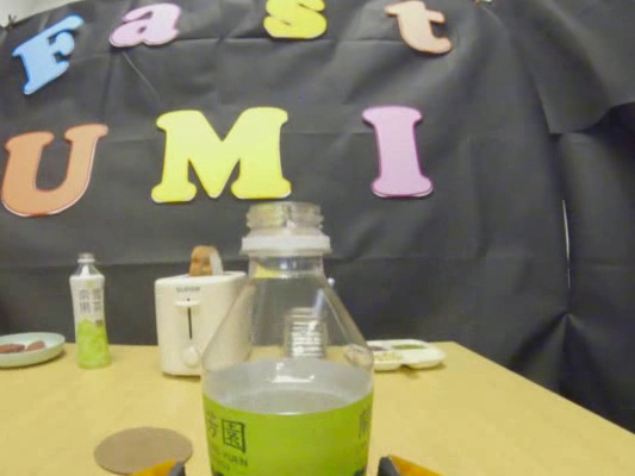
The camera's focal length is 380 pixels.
**Please compute the straight-line distance between the juice bottle near x=288, y=449 and the wooden bench near x=539, y=449.
a) 30.5 centimeters
b) 57.2 centimeters**
a

**what is distance of the juice bottle near x=288, y=449 to the camera
a) 88.1 centimeters
b) 42.2 centimeters
c) 20.2 centimeters
d) 9.7 centimeters**
d

**depth from camera for the white toaster near x=195, y=321
a) 20.9 centimeters
b) 51.5 centimeters
c) 32.8 centimeters
d) 80.8 centimeters**
b

